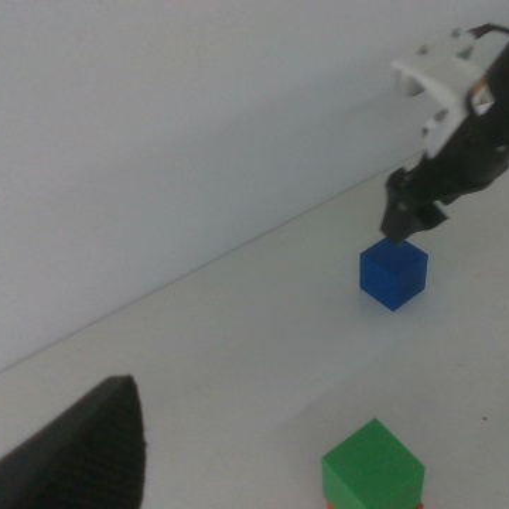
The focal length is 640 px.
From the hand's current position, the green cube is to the right.
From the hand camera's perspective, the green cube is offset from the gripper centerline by twenty-two centimetres down.
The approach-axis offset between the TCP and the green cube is twenty-five centimetres.
